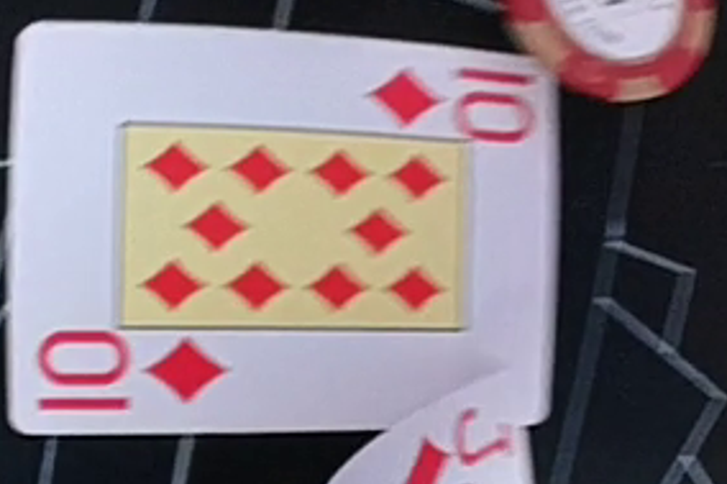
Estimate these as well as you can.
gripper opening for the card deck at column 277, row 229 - 6 cm.
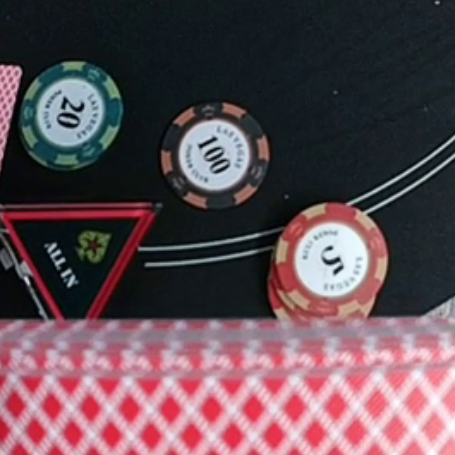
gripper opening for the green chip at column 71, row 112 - 4 cm.
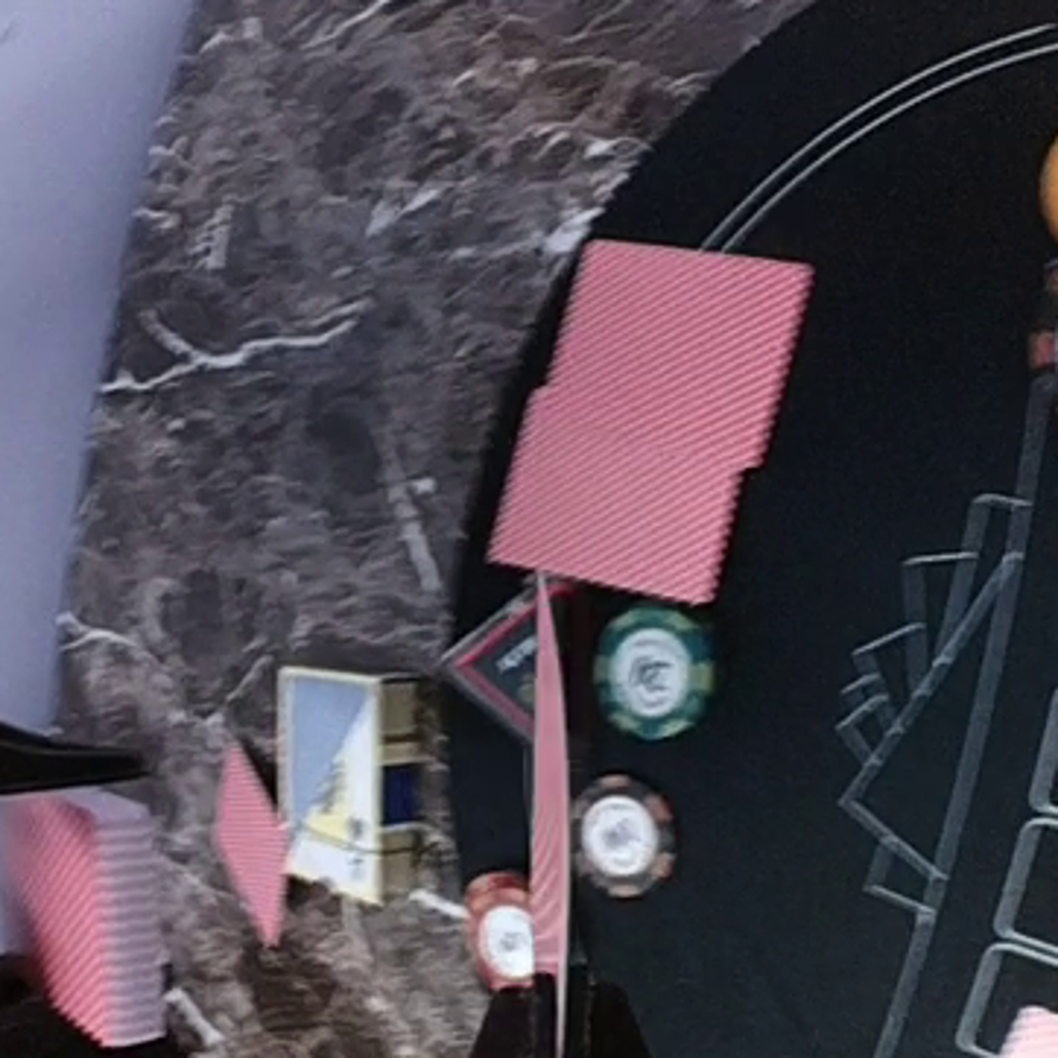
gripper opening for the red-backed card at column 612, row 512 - 5 cm.
